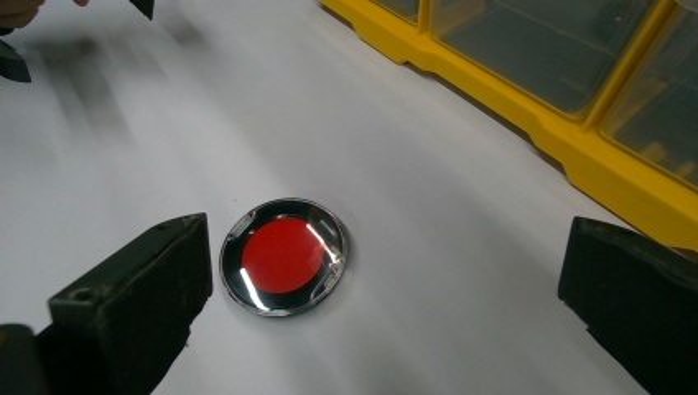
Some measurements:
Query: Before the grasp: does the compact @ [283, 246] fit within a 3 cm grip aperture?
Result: No.
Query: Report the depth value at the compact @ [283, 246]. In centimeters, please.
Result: 17.5
